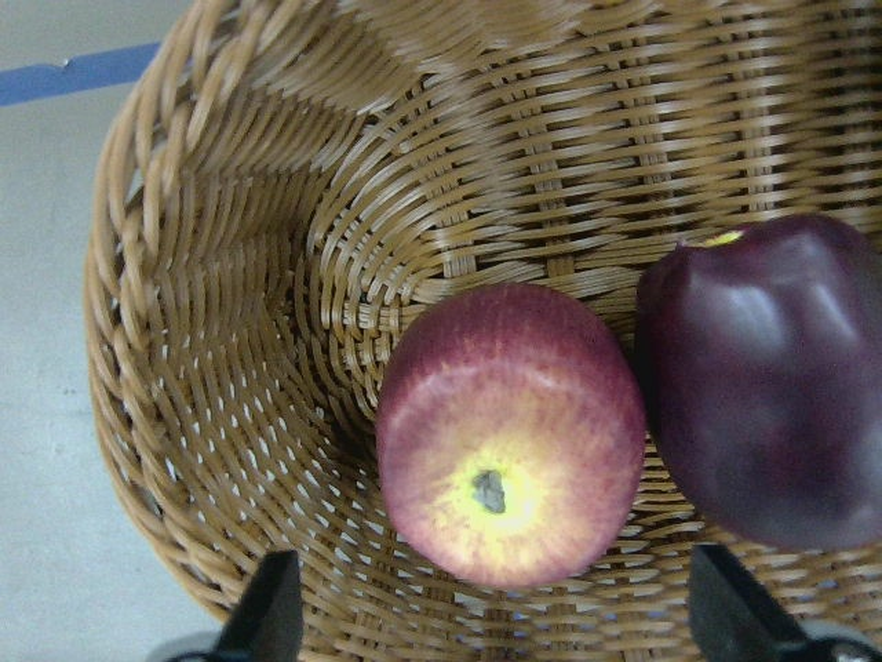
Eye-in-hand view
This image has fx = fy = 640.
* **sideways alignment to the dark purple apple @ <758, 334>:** 65 millimeters to the right.
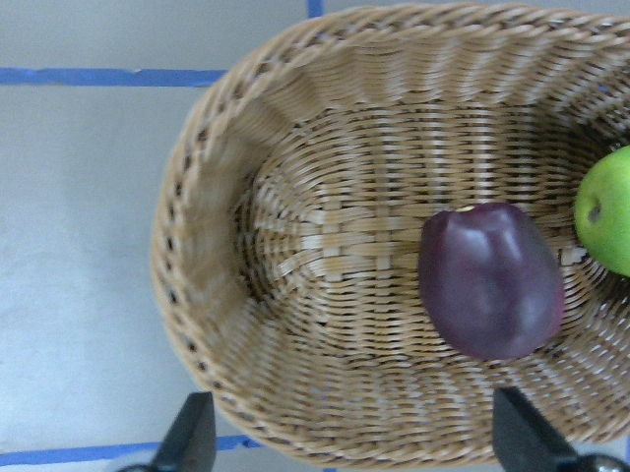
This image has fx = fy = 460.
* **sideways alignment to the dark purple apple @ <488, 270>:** 78 millimeters to the right.
